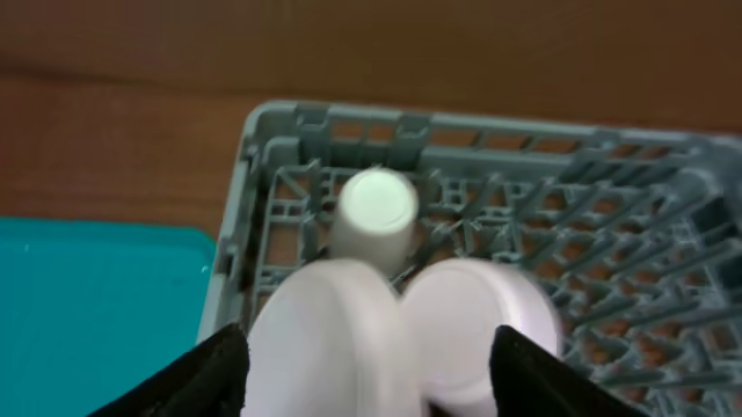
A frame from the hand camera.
If the gripper were to line up with the teal tray located at 104,283, would it shift left or right? Left
Moving forward 120 millimetres along where it's aimed, does the hand stay short of the teal tray located at 104,283? Yes
